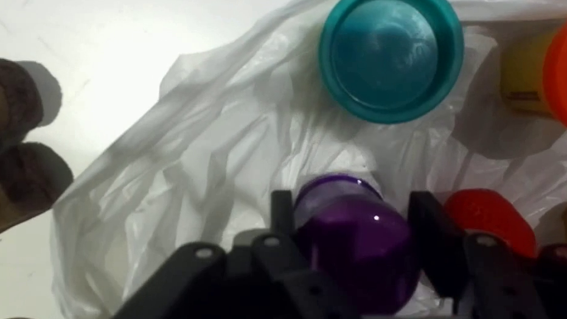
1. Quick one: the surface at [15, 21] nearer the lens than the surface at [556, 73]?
No.
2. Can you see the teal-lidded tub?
Yes.
